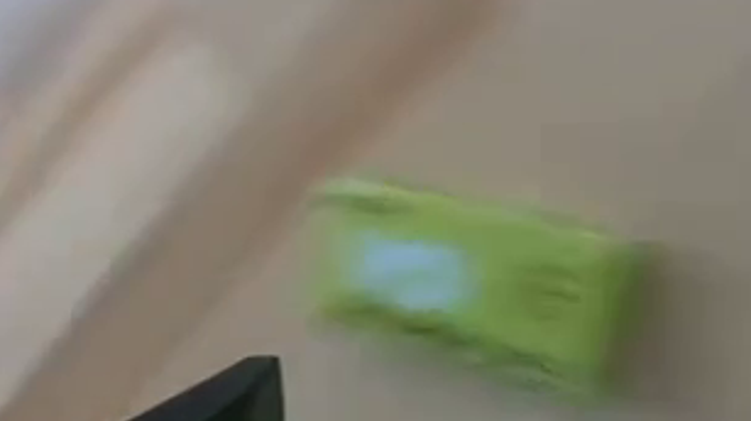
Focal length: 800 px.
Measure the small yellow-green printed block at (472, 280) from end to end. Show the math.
Real size ≈ 6.1 cm
Edge pixels: (322, 239), (621, 321)
Size in pixels = √((621 − 322)² + (321 − 239)²) = 310 px
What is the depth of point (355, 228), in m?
0.152
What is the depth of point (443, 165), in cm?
15.2
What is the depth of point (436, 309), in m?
0.147
